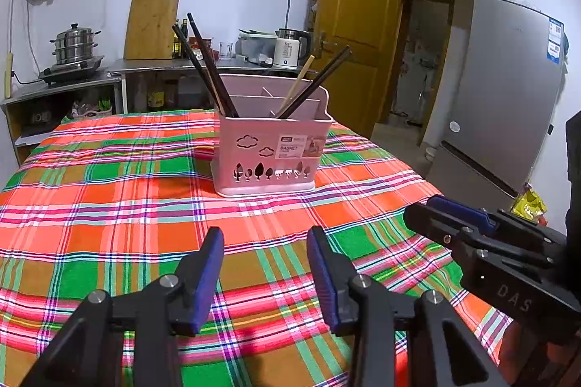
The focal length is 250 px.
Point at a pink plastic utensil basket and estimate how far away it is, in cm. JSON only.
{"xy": [264, 154], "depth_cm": 30.9}
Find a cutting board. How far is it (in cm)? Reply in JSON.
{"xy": [153, 14], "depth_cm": 123.2}
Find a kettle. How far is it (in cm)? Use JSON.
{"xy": [291, 53], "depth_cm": 131.8}
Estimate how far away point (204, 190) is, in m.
0.327
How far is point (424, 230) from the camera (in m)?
0.130
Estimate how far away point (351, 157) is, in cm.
45.2
